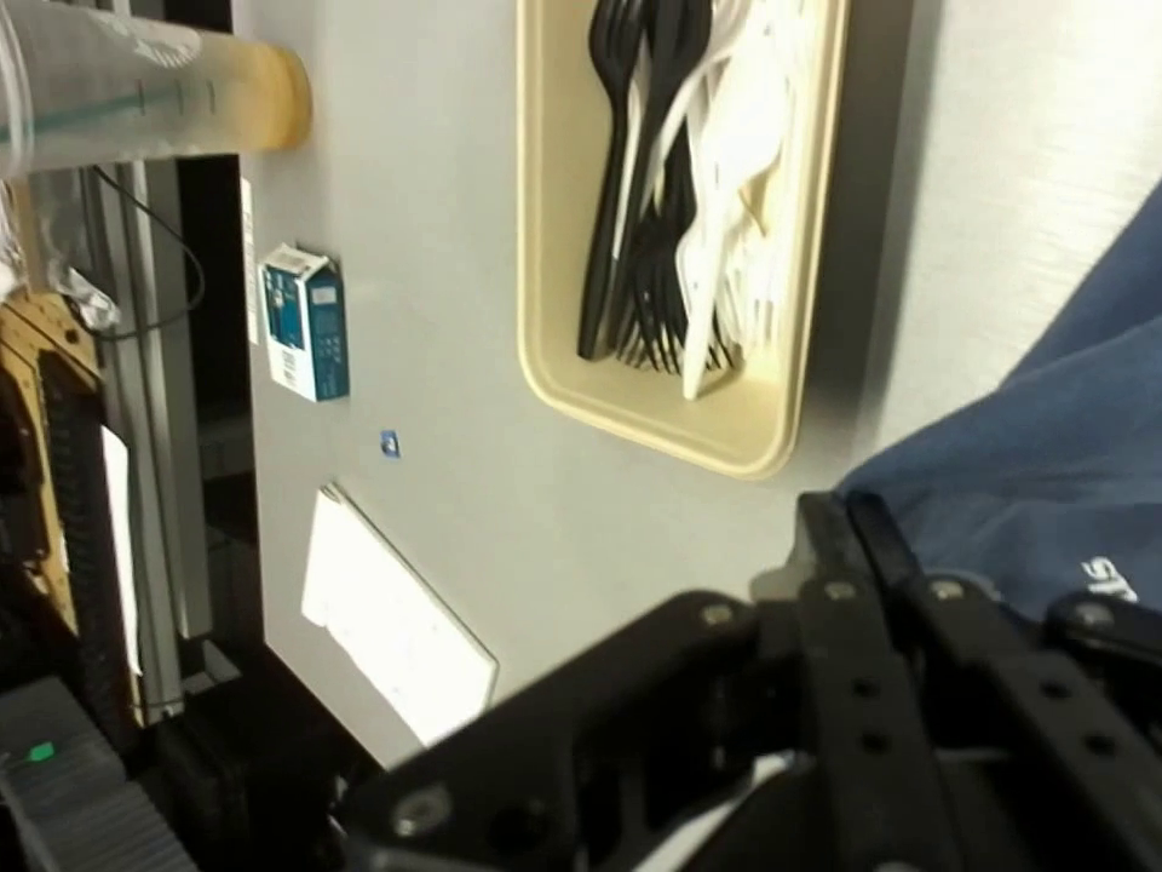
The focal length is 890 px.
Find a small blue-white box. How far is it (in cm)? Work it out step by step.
Pixel: (306, 320)
Endpoints: (297, 247), (311, 399)
Span in pixels = sqrt((311 - 297)^2 + (399 - 247)^2) = 153 px
Physical span ≈ 10.3 cm
Distance = focal length * physical span / span in pixels = 890 * 10.3 / 153 = 59.9 cm
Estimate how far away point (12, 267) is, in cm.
70.6
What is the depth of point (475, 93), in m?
0.474
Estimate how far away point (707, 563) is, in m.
0.445
